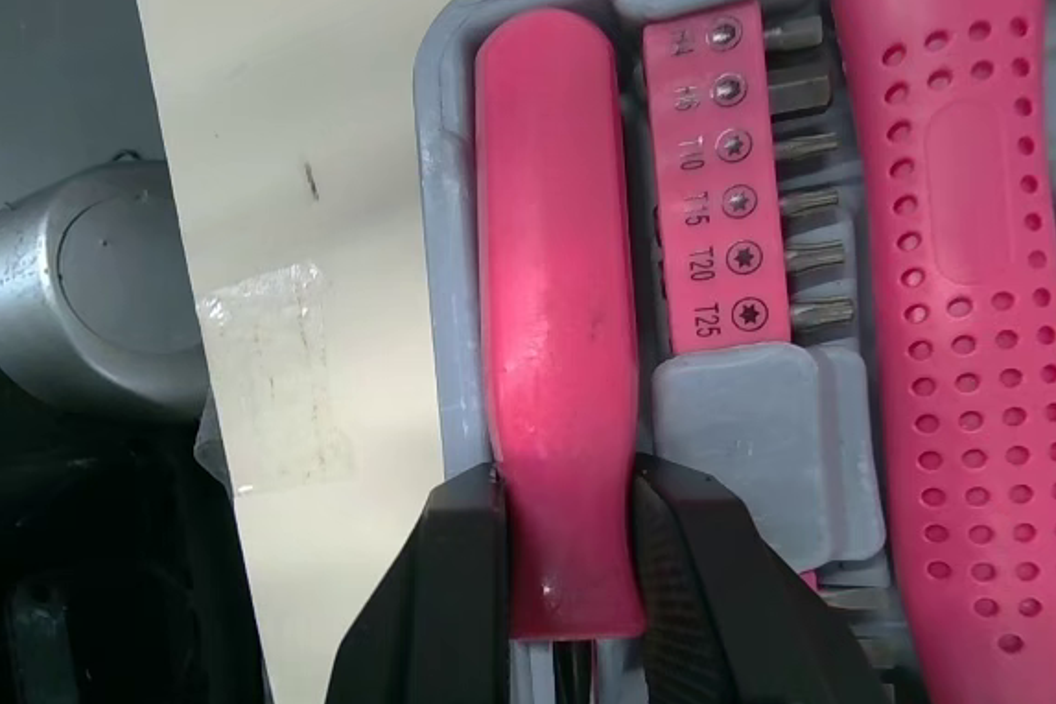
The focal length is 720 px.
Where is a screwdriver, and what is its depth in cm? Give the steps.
Location: (555, 299)
Edge pixels: (491, 434), (635, 428)
Size in the image = √((635 - 491)² + (434 - 428)²) = 144 px
True size ≈ 1.8 cm
Depth = focal length × true size / size in the image = 720 × 1.8 / 144 = 9.0 cm
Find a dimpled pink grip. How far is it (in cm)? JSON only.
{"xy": [957, 336], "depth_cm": 8.8}
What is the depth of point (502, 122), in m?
0.10
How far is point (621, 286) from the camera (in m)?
0.09
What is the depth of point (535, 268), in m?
0.09
